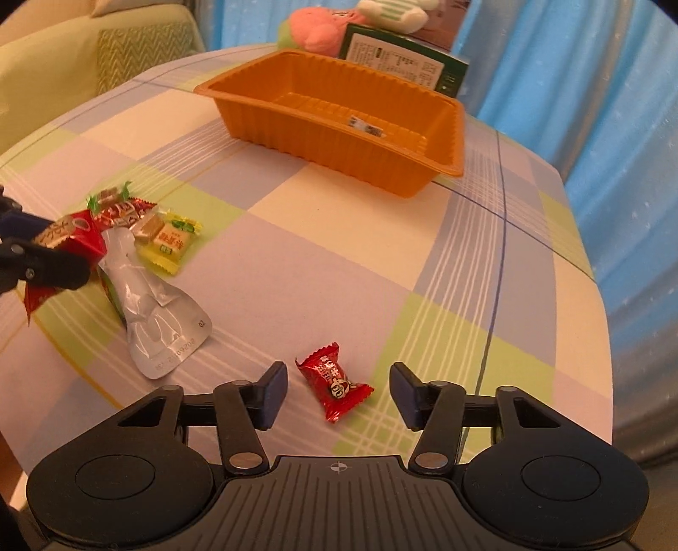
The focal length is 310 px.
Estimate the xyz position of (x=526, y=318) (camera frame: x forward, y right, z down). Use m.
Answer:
(0.249, 0.168, 0.022)

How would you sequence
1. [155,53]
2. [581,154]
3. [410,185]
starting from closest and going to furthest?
[410,185] → [581,154] → [155,53]

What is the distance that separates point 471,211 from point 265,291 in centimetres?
24.7

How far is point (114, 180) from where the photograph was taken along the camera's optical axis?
23.6 cm

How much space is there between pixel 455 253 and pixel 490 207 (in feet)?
0.402

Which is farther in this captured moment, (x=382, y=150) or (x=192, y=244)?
(x=382, y=150)

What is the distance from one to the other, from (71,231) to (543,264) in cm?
41.3

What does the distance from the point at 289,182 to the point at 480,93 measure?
597mm

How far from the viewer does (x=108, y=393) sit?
14.1 centimetres

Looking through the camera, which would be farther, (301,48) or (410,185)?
(301,48)

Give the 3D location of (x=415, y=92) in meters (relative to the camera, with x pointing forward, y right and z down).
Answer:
(0.358, 0.105, -0.271)

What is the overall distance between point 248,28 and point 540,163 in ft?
3.945

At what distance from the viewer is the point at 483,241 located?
0.298 metres

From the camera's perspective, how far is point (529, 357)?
224 mm

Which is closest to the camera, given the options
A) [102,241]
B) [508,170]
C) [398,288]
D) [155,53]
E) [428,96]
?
[102,241]

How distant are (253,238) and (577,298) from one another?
0.346 metres

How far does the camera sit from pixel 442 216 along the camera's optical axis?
30.5 centimetres

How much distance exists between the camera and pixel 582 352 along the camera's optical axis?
0.796 feet

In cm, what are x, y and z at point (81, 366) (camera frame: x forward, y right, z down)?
(14.3, -15.7, 4.5)

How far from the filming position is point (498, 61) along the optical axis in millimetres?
497

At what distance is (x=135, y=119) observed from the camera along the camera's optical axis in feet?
1.002

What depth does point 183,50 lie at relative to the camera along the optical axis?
0.893 meters
